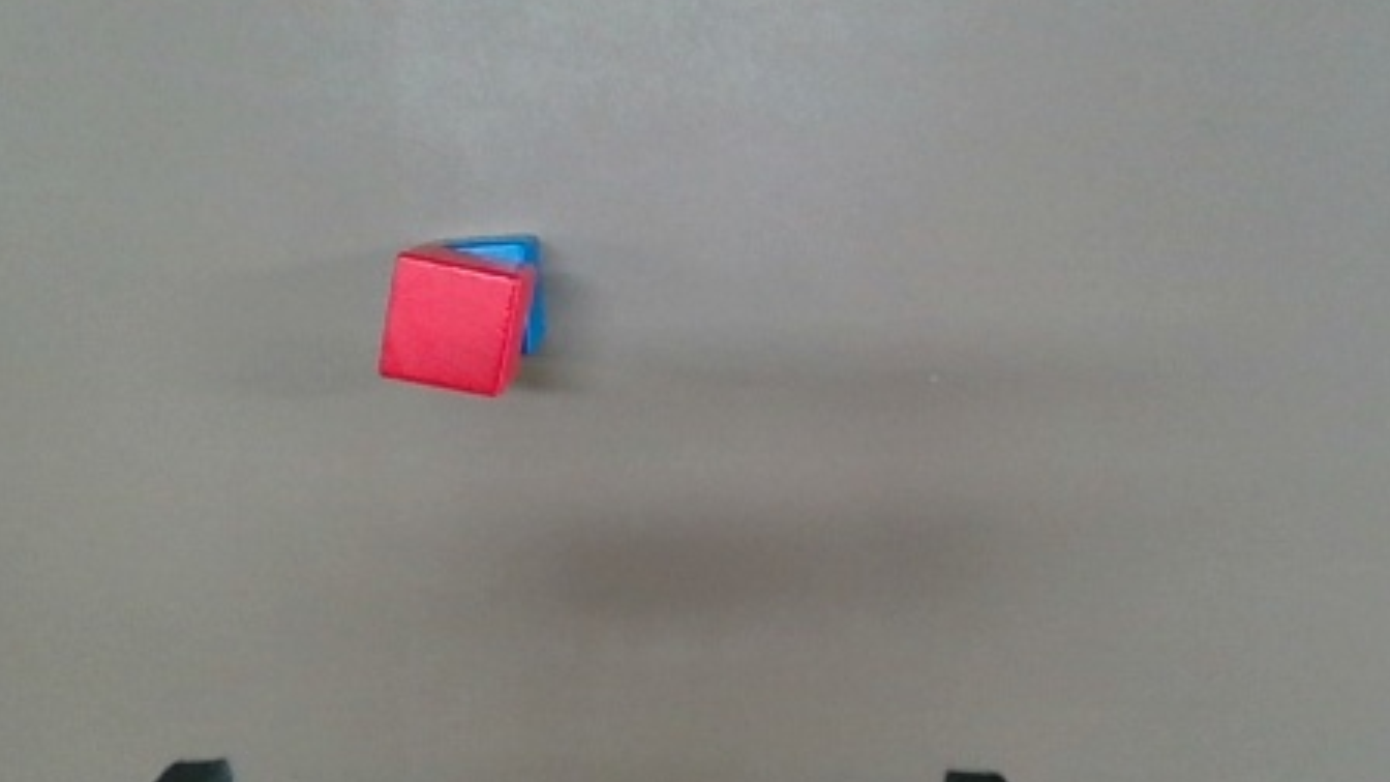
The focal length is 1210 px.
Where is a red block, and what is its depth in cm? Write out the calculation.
Location: (454, 318)
Opposite edges: (385, 310), (523, 333)
Apparent size = sqrt((523 - 385)^2 + (333 - 310)^2) = 140 px
Actual size: about 5.3 cm
Depth = focal length * actual size / apparent size = 1210 * 5.3 / 140 = 45.8 cm
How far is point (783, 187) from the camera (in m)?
0.55
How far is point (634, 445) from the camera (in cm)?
57.1
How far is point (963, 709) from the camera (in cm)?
59.2
